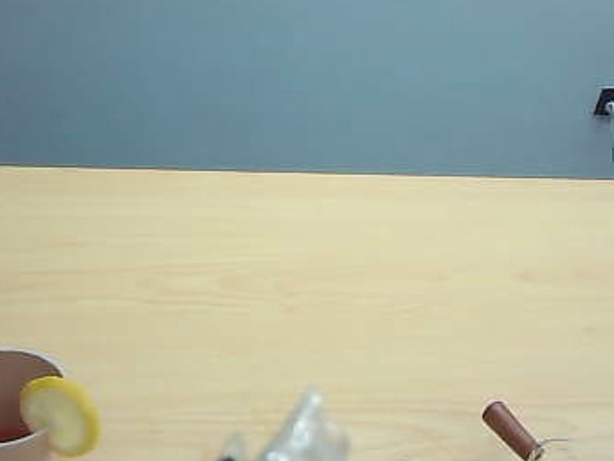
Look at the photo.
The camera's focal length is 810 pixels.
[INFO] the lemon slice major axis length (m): 0.048
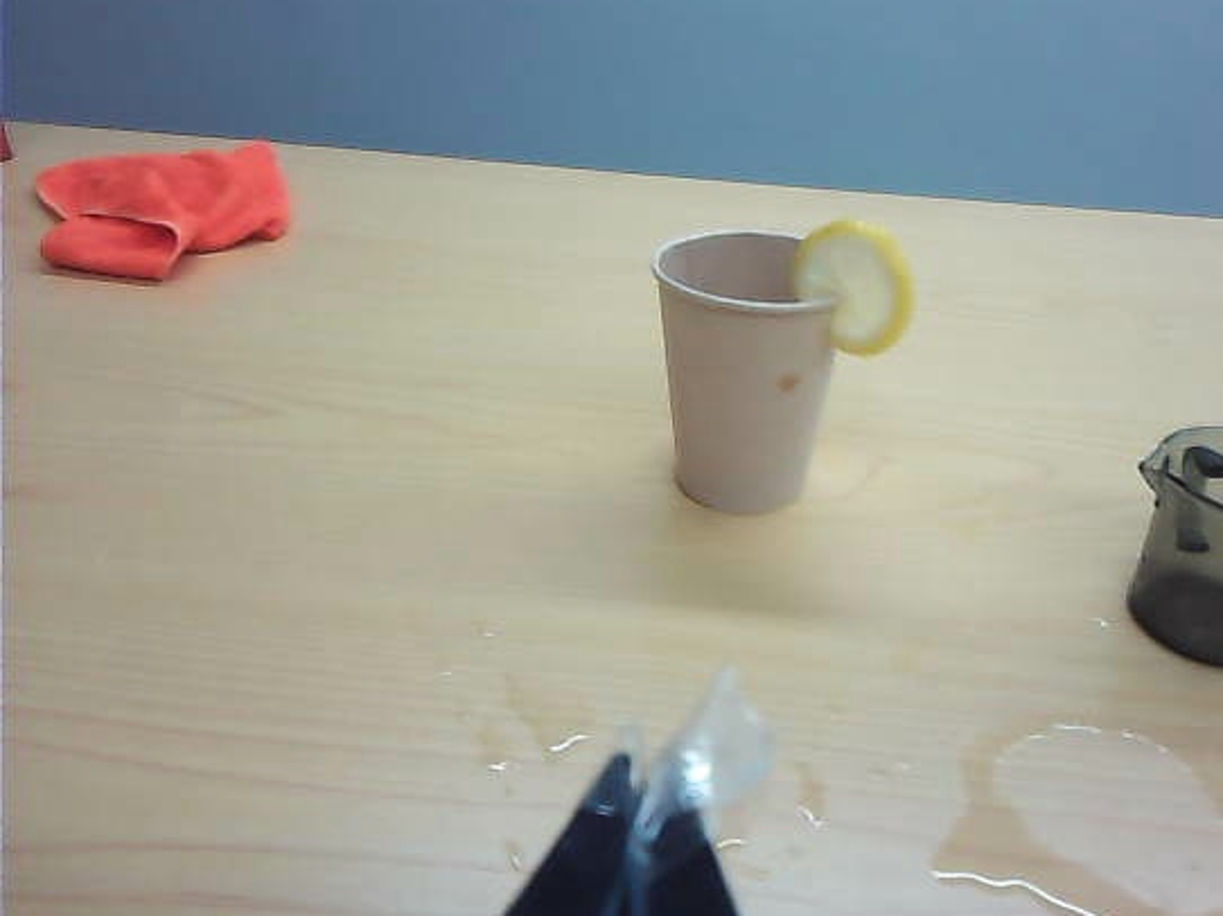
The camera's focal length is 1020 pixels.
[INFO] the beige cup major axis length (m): 0.110
